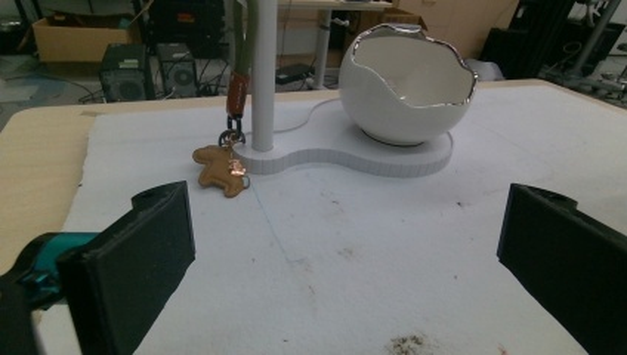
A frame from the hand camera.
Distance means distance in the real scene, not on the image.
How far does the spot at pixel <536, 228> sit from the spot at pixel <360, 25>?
That's roughly 2540 millimetres.
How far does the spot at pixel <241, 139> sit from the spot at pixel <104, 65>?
That's roughly 1328 millimetres.
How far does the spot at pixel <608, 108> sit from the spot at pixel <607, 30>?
That's roughly 3440 millimetres.
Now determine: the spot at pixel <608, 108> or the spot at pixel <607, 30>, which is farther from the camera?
The spot at pixel <607, 30>, by depth.
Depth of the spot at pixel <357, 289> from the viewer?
Maybe 203 millimetres.
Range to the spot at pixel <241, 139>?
It's about 299 millimetres away.
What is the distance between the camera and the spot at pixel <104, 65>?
It's 1289 millimetres away.
